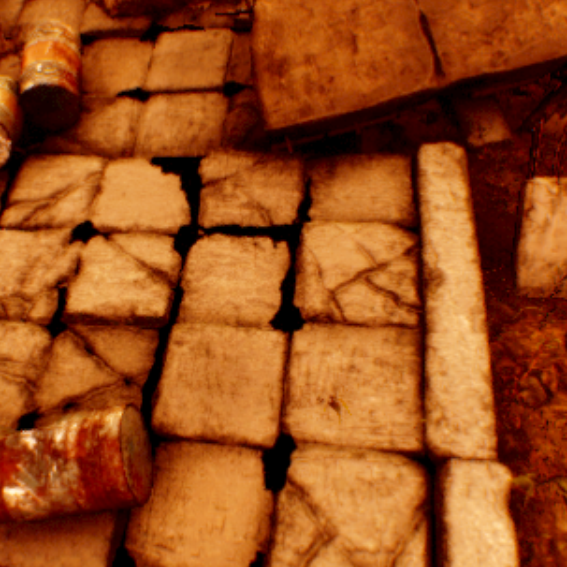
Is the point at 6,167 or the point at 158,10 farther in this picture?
the point at 158,10

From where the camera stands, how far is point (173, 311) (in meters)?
4.16

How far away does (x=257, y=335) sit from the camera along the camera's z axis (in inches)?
156

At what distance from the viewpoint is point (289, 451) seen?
352 cm

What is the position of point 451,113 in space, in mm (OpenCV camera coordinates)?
(1315, -1371, 5165)

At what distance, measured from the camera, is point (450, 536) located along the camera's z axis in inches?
127

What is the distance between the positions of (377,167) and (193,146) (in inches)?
63.9

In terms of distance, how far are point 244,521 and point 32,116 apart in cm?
393

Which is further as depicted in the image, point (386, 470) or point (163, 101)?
point (163, 101)

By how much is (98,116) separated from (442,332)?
3687 mm

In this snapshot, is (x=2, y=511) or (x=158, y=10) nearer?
(x=2, y=511)

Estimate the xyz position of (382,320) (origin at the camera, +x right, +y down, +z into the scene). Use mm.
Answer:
(604, 248, 3980)

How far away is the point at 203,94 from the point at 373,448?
3649 mm

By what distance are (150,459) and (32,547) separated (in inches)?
33.4

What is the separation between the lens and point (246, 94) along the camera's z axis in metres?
5.51

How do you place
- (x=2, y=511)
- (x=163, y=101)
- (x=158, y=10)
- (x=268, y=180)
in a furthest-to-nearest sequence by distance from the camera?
(x=158, y=10) → (x=163, y=101) → (x=268, y=180) → (x=2, y=511)

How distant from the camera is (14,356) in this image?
12.9 feet

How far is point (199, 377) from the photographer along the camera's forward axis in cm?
379

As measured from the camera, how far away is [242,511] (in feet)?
11.1

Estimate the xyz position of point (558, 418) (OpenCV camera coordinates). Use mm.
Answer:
(1594, 810, 3821)

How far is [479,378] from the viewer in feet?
12.1

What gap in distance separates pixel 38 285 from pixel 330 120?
2.50 meters

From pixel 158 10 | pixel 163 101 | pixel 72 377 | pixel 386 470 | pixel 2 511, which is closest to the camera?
pixel 2 511
